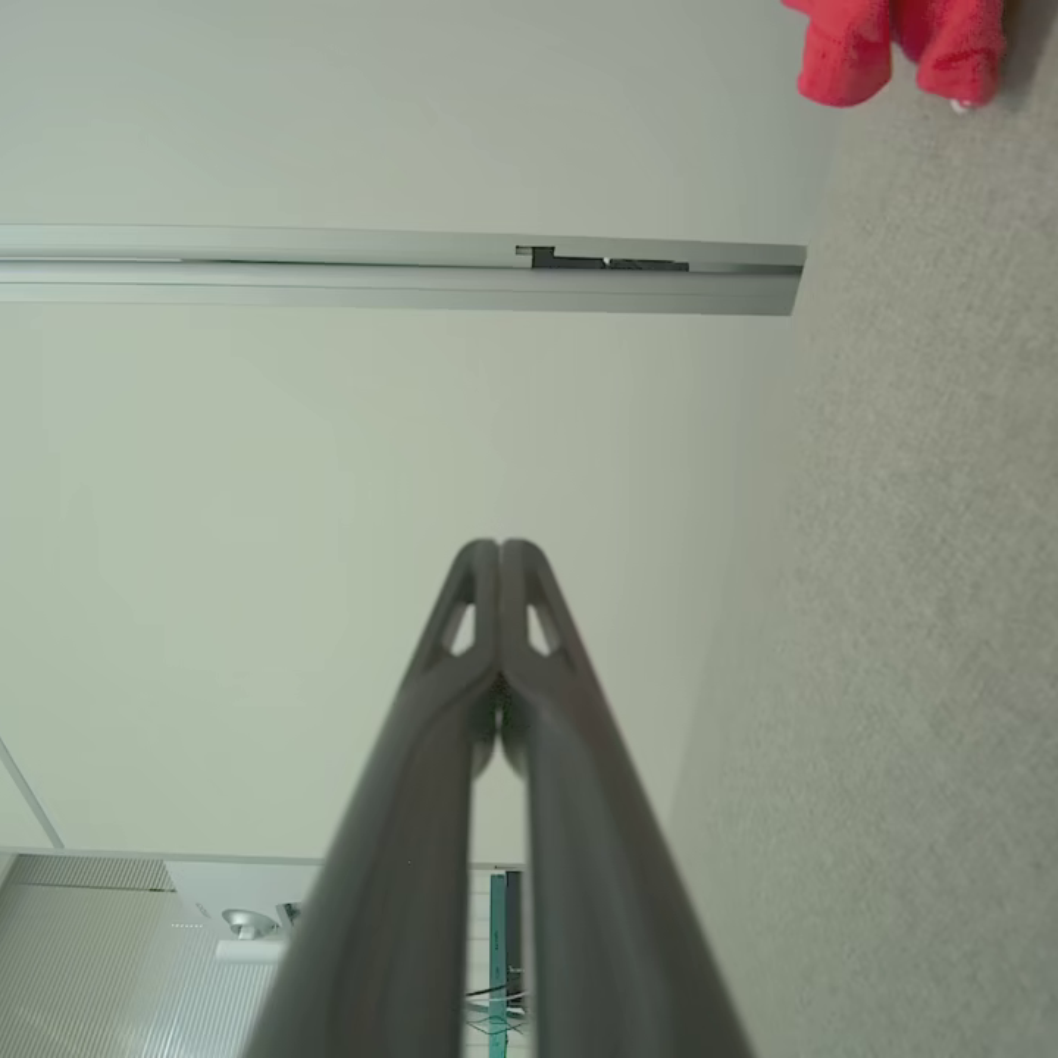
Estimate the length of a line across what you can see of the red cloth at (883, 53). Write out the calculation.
Actual size ≈ 5.1 cm
Edges: (805, 53), (1002, 53)
Apparent size = 1002 - 805 = 197 px
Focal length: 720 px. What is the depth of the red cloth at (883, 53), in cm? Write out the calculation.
Distance from the camera = focal length * actual size / apparent size = 720 * 5.1 / 197 = 18.6 cm
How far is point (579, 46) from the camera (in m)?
0.554
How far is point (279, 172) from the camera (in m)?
0.611
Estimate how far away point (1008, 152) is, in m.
0.196
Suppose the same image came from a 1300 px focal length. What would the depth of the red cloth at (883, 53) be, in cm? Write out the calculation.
Distance from the camera = focal length * actual size / apparent size = 1300 * 5.1 / 197 = 33.7 cm
